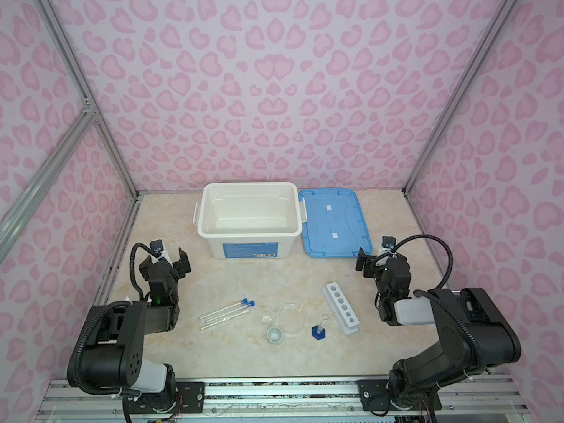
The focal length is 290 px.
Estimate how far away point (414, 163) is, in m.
1.165
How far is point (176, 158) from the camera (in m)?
1.132
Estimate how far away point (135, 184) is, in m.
1.231
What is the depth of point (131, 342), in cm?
45.5
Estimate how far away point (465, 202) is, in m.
0.955
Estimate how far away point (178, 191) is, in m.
1.267
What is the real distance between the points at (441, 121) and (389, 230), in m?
0.419
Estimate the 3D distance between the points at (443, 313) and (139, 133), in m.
1.048
